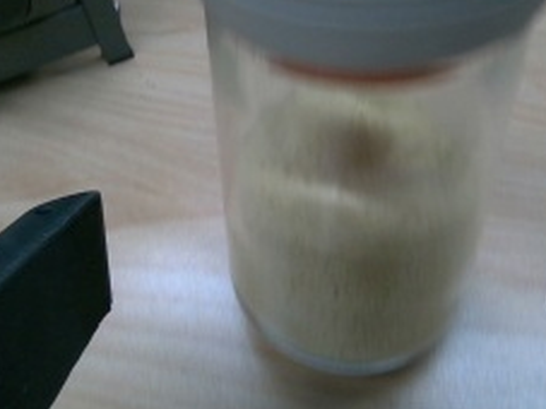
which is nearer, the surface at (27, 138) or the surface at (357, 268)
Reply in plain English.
The surface at (357, 268) is closer to the camera.
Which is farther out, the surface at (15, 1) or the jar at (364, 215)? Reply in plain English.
The surface at (15, 1) is further away.
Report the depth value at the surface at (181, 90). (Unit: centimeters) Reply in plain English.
Somewhere near 22.8 cm.
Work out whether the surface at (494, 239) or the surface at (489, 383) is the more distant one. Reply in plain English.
Probably the surface at (494, 239).
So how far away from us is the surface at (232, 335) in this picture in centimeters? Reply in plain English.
Roughly 16.0 cm.
